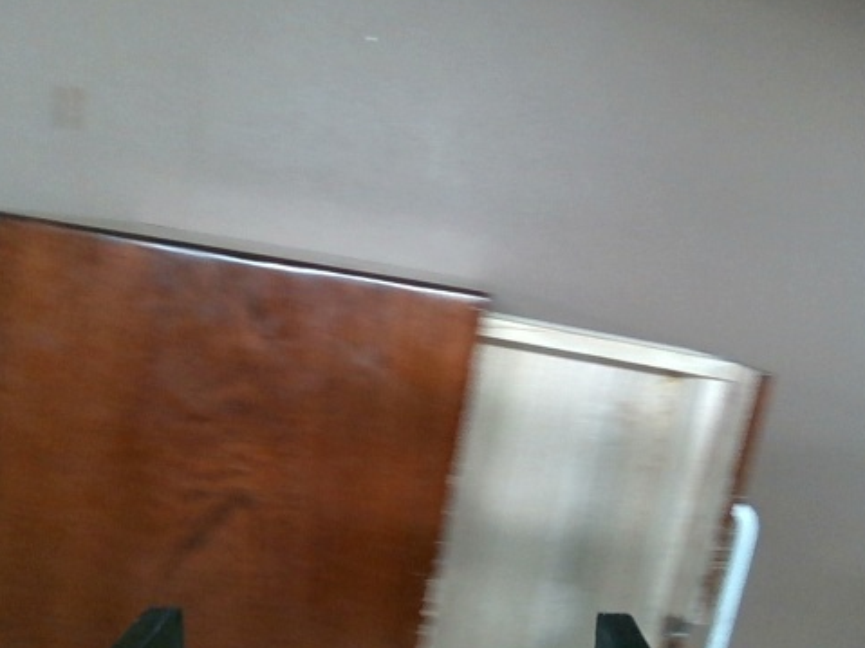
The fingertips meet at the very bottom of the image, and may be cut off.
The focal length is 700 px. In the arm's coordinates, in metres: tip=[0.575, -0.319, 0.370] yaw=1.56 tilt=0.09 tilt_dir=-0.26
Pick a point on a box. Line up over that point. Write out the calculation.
Box: at (197, 500)
Going straight down, the gripper lands at: (421, 433)
Offset right in the image ~ -0.109 m
Offset up in the image ~ -0.031 m
Image right, in the arm's axes = (cos(yaw), sin(yaw)) = (cos(1.56), sin(1.56)) = (0.011, 1.000)
Image up, in the arm's axes = (-sin(yaw), cos(yaw)) = (-1.000, 0.011)
Move = offset right * image right + offset up * image up = -0.109 * (0.011, 1.000) + (-0.031) * (-1.000, 0.011) = (0.030, -0.109) m
New position = tip + move = (0.575, -0.319) + (0.030, -0.109) = (0.605, -0.428) m
Length of the move = sqrt(0.030**2 + (-0.109)**2) = 0.113 m
Lined up before the move (within 0.02 m)? 0.113 >= 0.02, so no
